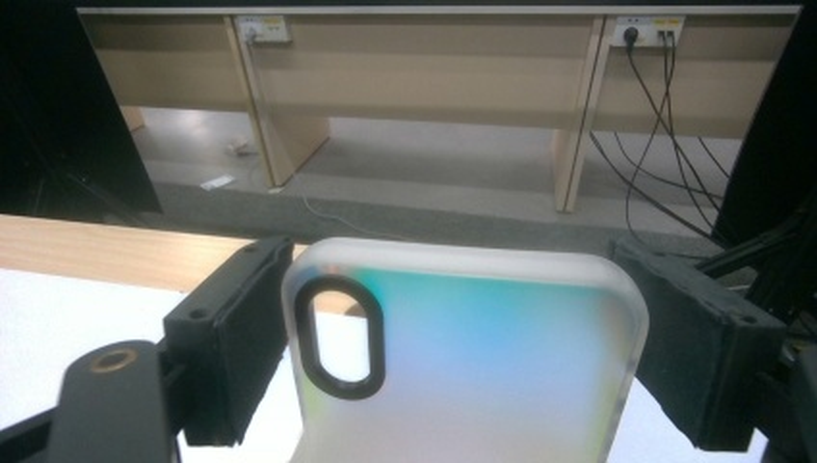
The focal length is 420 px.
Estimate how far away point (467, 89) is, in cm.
144.6
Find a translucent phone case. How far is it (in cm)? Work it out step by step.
Pixel: (509, 328)
Edge pixels: (291, 351), (640, 351)
Apparent span = 640 - 291 = 349 px
Physical span ≈ 6.9 cm
Depth = focal length · physical span / apparent span = 420 · 6.9 / 349 = 8.3 cm
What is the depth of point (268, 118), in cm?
164.1
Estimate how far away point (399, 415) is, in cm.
9.1
